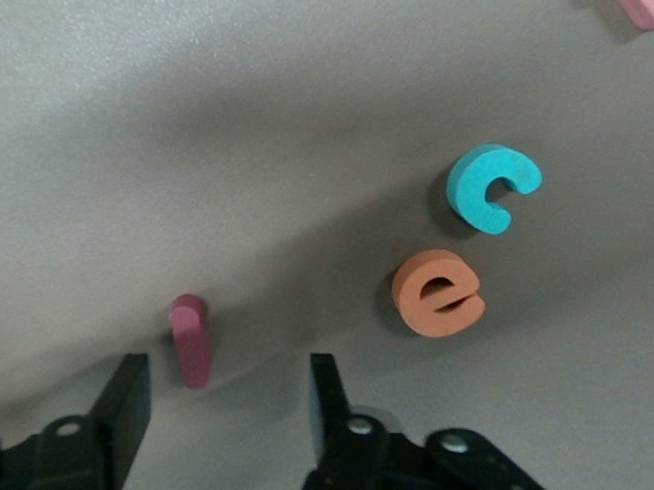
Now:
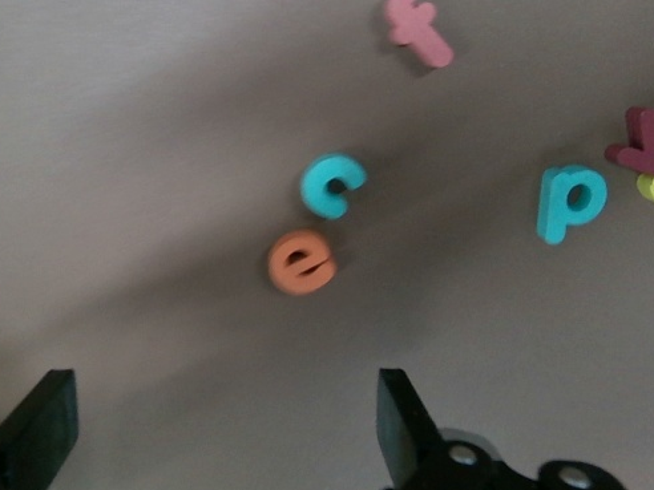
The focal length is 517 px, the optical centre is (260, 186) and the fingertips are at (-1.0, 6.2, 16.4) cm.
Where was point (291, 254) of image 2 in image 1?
[427, 282]
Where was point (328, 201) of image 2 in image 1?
[488, 210]
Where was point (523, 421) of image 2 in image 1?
out of view
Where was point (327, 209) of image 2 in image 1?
[486, 221]
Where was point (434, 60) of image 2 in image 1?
out of view
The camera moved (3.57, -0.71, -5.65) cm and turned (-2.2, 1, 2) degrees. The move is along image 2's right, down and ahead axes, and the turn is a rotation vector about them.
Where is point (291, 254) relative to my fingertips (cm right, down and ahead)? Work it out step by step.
In image 1: (427, 282)
Lens distortion: small
With the camera's turn undone = (427, 282) rotated by (2.2, -1, -2) degrees = (419, 255)
Parallax in x = 419 - 291 = 128 px
Pixels from centre = 419 - 260 = 159 px
Depth = (focal length * move right - pixels from centre * move ahead) / parallax = (517 * 3.57 - 159 * (-5.65)) / 128 = (1845.69 - (-898.35)) / 128 = 2744.04 / 128 = 21.4 cm
Right of the camera = (x - centre x) * depth / focal length = (291 - 260) * 21.4 / 517 = 1.3 cm
Down from the camera = (y - centre y) * depth / focal length = (254 - 186) * 21.4 / 517 = 2.8 cm
From the fingertips = (right, down, depth) - fingertips = (1.3, 2.8, 21.4) - (-1.0, 6.2, 16.4) = (2.3, -3.4, 5.0) cm
If I closed now, would that point be between the fingertips? no
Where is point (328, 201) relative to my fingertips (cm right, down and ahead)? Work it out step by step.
In image 1: (488, 210)
Lens distortion: small
With the camera's turn undone = (488, 210) rotated by (2.2, -1, -2) degrees = (477, 182)
Parallax in x = 477 - 328 = 149 px
Pixels from centre = 477 - 260 = 217 px
Depth = (focal length * move right - pixels from centre * move ahead) / parallax = (517 * 3.57 - 217 * (-5.65)) / 149 = (1845.69 - (-1226.05)) / 149 = 3071.74 / 149 = 20.6 cm
Right of the camera = (x - centre x) * depth / focal length = (328 - 260) * 20.6 / 517 = 2.7 cm
Down from the camera = (y - centre y) * depth / focal length = (201 - 186) * 20.6 / 517 = 0.6 cm
From the fingertips = (right, down, depth) - fingertips = (2.7, 0.6, 20.6) - (-1.0, 6.2, 16.4) = (3.7, -5.6, 4.2) cm
If I closed now, would that point be between the fingertips? no
